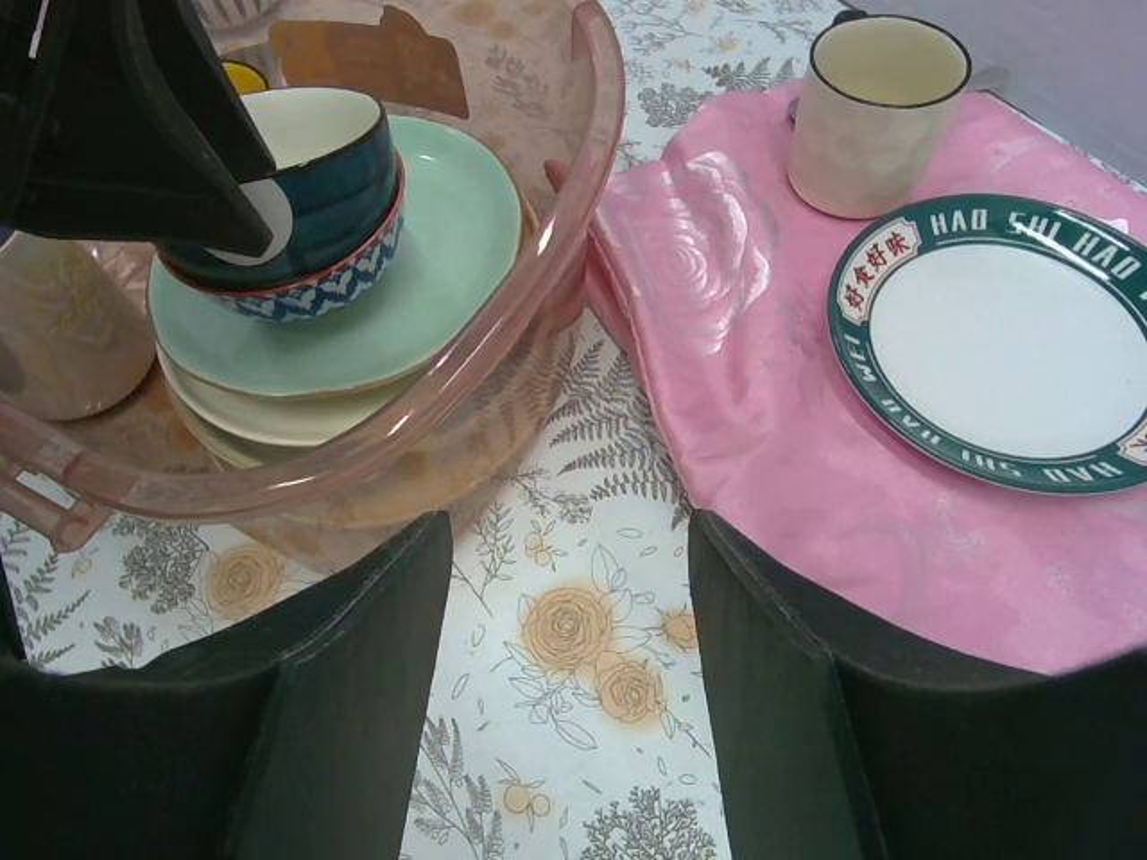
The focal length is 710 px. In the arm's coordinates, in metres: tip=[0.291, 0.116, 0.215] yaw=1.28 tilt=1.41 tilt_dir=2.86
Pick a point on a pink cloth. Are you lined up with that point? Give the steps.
Pink cloth: pixel (710, 273)
Spot straight below the gripper: (596, 706)
Offset right in the image ≈ 0.071 m
Offset up in the image ≈ 0.244 m
Image right, in the arm's axes = (cos(yaw), sin(yaw)) = (cos(1.28), sin(1.28)) = (0.287, 0.958)
Image up, in the arm's axes = (-sin(yaw), cos(yaw)) = (-0.958, 0.287)
Move = offset right * image right + offset up * image up = 0.071 * (0.287, 0.958) + 0.244 * (-0.958, 0.287) = (-0.213, 0.138) m
New position = tip + move = (0.291, 0.116) + (-0.213, 0.138) = (0.078, 0.254) m
Distance to move = sqrt((-0.213)^2 + 0.138^2) = 0.254 m
Lined up (within 0.02 m)? 0.254 >= 0.02, so no
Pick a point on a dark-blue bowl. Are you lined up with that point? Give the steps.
Dark-blue bowl: pixel (328, 196)
Spot straight below the gripper: (596, 706)
Offset right in the image ≈ -0.098 m
Offset up in the image ≈ 0.162 m
Image right, in the arm's axes = (cos(yaw), sin(yaw)) = (cos(1.28), sin(1.28)) = (0.287, 0.958)
Image up, in the arm's axes = (-sin(yaw), cos(yaw)) = (-0.958, 0.287)
Move = offset right * image right + offset up * image up = -0.098 * (0.287, 0.958) + 0.162 * (-0.958, 0.287) = (-0.183, -0.047) m
New position = tip + move = (0.291, 0.116) + (-0.183, -0.047) = (0.108, 0.069) m
Distance to move = sqrt((-0.183)^2 + (-0.047)^2) = 0.189 m
Lined up (within 0.02 m)? 0.189 >= 0.02, so no
